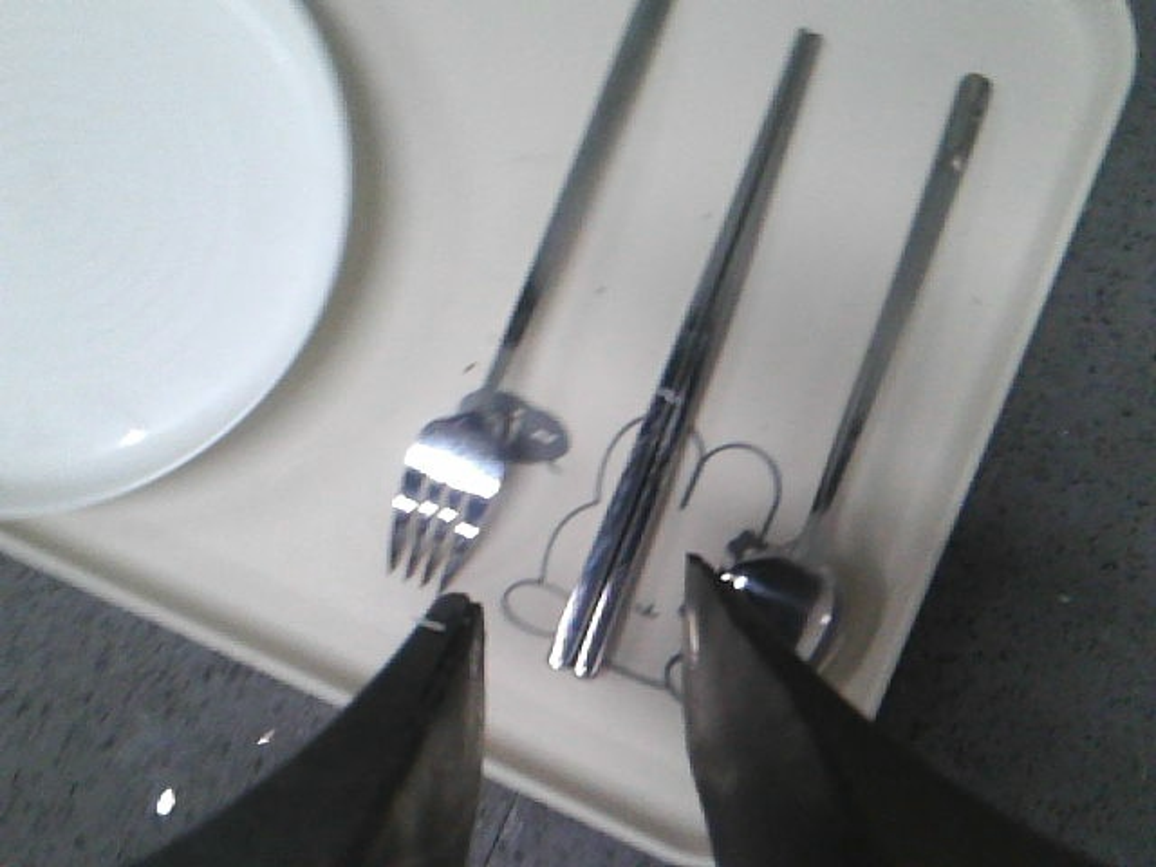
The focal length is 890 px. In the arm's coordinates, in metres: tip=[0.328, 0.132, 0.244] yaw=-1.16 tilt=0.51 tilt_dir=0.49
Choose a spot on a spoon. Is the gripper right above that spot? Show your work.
Spoon: pixel (792, 587)
Where the gripper would land: (614, 599)
Gap right in the picture: about 0.045 m
Gap up in the picture: about 0.002 m
Picture right, in the arm's axes = (cos(yaw), sin(yaw)) = (cos(-1.16), sin(-1.16)) = (0.399, -0.917)
Picture up, in the arm's axes = (-sin(yaw), cos(yaw)) = (0.917, 0.399)
Move = gap right * picture right + gap up * picture up = 0.045 * (0.399, -0.917) + 0.002 * (0.917, 0.399) = (0.020, -0.040) m
New position = tip + move = (0.328, 0.132) + (0.020, -0.040) = (0.348, 0.092) m
Distance to move = sqrt(0.020^2 + (-0.040)^2) = 0.045 m
Lined up (within 0.02 m)? 0.045 >= 0.02, so no
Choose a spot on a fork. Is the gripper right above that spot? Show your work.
Fork: pixel (456, 459)
Where the gripper would land: (614, 599)
Gap right in the picture: about -0.042 m
Gap up in the picture: about 0.038 m
Picture right, in the arm's axes = (cos(yaw), sin(yaw)) = (cos(-1.16), sin(-1.16)) = (0.399, -0.917)
Picture up, in the arm's axes = (-sin(yaw), cos(yaw)) = (0.917, 0.399)
Move = gap right * picture right + gap up * picture up = -0.042 * (0.399, -0.917) + 0.038 * (0.917, 0.399) = (0.018, 0.054) m
New position = tip + move = (0.328, 0.132) + (0.018, 0.054) = (0.346, 0.186) m
Distance to move = sqrt(0.018^2 + 0.054^2) = 0.057 m
Lined up (within 0.02 m)? 0.057 >= 0.02, so no
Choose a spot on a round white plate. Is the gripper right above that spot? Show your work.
Round white plate: pixel (174, 136)
Where the gripper would land: (614, 599)
Gap right in the picture: about -0.118 m
Gap up in the picture: about 0.129 m
Picture right, in the arm's axes = (cos(yaw), sin(yaw)) = (cos(-1.16), sin(-1.16)) = (0.399, -0.917)
Picture up, in the arm's axes = (-sin(yaw), cos(yaw)) = (0.917, 0.399)
Move = gap right * picture right + gap up * picture up = -0.118 * (0.399, -0.917) + 0.129 * (0.917, 0.399) = (0.071, 0.160) m
New position = tip + move = (0.328, 0.132) + (0.071, 0.160) = (0.399, 0.292) m
Distance to move = sqrt(0.071^2 + 0.160^2) = 0.175 m
Lined up (within 0.02 m)? 0.175 >= 0.02, so no
